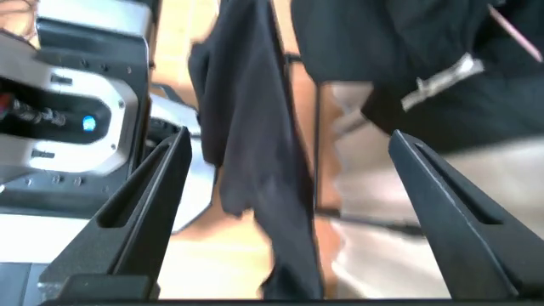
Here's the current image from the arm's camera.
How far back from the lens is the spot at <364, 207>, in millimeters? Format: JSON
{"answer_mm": 1238}
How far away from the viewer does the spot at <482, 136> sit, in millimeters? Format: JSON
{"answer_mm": 552}
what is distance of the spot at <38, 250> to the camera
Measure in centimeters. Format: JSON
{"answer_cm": 36.4}
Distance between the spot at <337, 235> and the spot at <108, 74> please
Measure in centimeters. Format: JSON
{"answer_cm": 116.9}
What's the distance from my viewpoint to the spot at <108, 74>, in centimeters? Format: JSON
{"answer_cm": 42.7}
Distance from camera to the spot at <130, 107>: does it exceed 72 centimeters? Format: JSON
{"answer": false}
